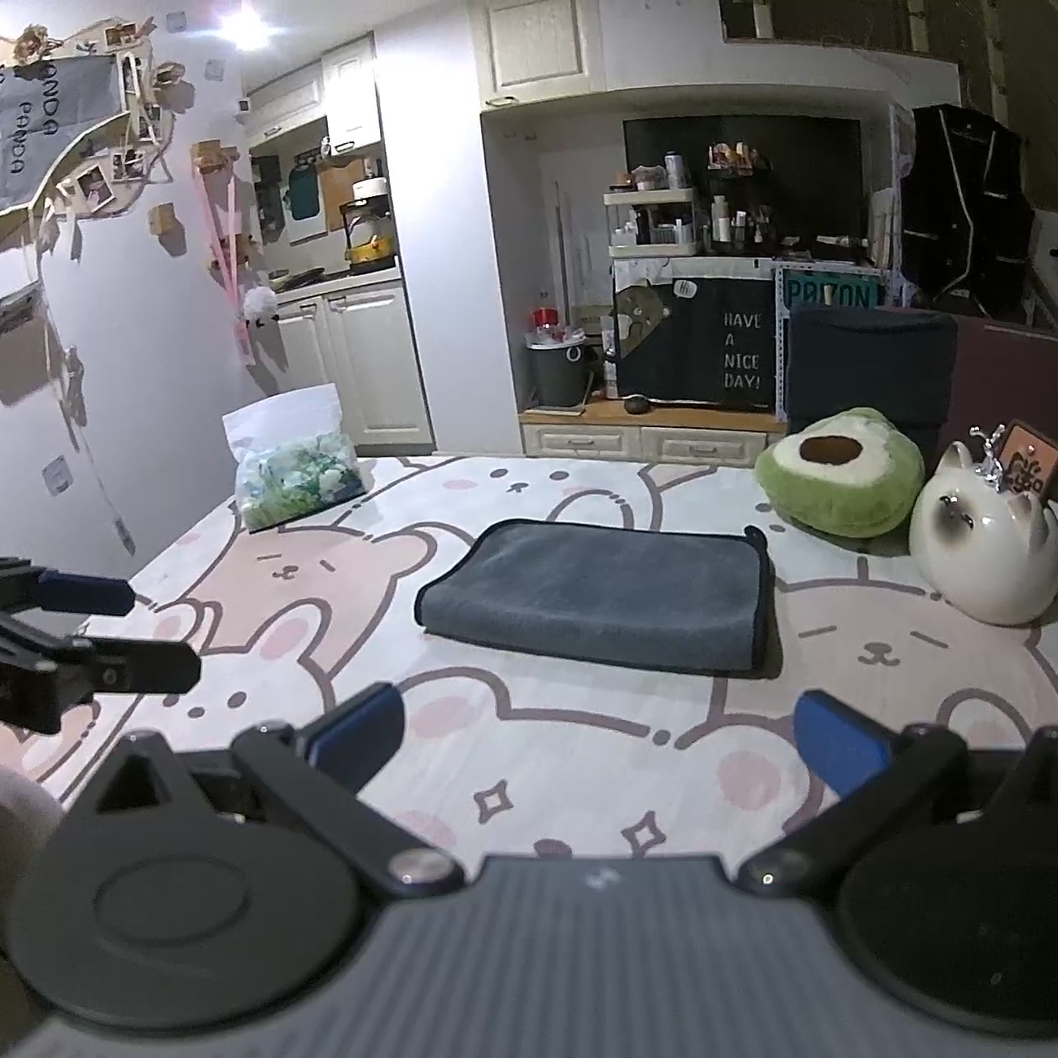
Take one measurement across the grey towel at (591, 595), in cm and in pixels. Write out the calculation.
Real size: about 30.6 cm
Edges: (420, 590), (770, 602)
Apparent size = sqrt((770 - 420)^2 + (602 - 590)^2) = 350 px
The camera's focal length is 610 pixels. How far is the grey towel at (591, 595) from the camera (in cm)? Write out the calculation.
Distance from the camera = focal length * real size / apparent size = 610 * 30.6 / 350 = 53.3 cm
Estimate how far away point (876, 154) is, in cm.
172.3
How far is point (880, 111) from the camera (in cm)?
152.9
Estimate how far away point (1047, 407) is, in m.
1.572
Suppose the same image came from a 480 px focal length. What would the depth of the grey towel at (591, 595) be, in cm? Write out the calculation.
Distance from the camera = focal length * real size / apparent size = 480 * 30.6 / 350 = 42.0 cm
